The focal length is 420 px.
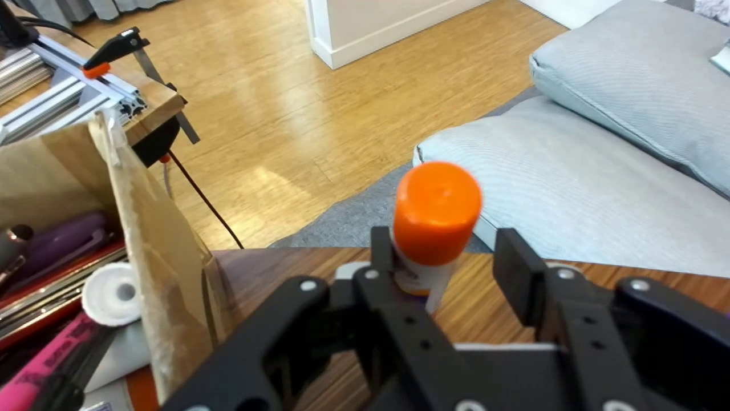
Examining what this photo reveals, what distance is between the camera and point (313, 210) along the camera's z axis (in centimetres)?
146.5

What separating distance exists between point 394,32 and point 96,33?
5.074 ft

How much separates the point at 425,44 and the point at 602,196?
159.7cm

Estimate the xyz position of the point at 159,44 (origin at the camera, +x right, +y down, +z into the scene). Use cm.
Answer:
(-103.2, -81.1, 208.1)

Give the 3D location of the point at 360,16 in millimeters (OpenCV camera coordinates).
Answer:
(-29, -830, 1817)

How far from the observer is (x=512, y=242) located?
0.15m

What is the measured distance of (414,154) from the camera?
0.76 m

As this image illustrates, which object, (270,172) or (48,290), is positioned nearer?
(48,290)

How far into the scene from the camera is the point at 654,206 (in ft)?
1.94

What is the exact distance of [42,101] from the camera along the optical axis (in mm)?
628

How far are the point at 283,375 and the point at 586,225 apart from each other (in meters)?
0.59

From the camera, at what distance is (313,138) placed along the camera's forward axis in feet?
5.47

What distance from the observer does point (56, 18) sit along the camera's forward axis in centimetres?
216.1

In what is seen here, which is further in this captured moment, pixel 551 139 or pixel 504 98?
pixel 504 98

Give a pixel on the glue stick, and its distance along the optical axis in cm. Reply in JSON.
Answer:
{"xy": [437, 213], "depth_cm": 12.9}

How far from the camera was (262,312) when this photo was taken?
106mm

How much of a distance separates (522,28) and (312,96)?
110.7cm

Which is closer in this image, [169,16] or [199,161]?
[199,161]
